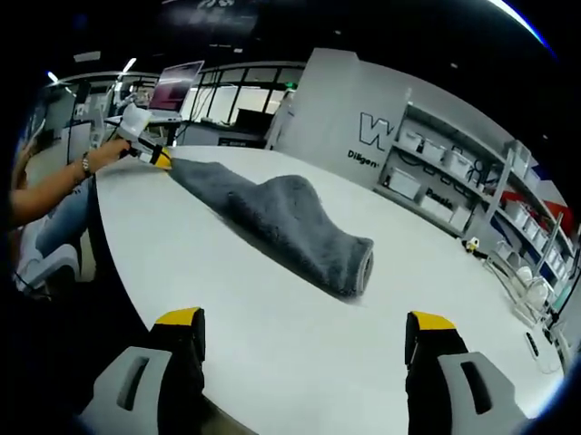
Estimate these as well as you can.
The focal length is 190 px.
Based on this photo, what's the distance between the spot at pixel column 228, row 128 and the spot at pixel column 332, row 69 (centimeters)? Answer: 188.2 cm
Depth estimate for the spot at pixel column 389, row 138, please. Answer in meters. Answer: 2.321 m
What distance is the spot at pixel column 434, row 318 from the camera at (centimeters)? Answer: 8.0 cm
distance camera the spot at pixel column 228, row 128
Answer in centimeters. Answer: 231.4 cm
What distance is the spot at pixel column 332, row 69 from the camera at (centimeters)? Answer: 225.3 cm
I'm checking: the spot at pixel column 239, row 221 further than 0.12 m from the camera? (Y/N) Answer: Y
